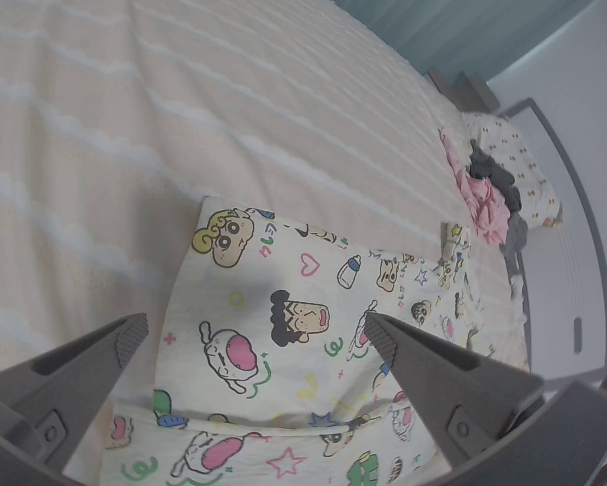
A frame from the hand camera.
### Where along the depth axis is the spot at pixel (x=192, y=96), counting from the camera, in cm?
18.5 centimetres

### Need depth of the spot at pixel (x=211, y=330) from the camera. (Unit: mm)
153 millimetres

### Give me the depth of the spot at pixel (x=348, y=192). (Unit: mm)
287 millimetres

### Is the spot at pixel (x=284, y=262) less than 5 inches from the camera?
no

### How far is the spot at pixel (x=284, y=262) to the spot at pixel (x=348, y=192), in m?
0.137 metres

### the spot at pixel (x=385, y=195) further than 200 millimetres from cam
yes

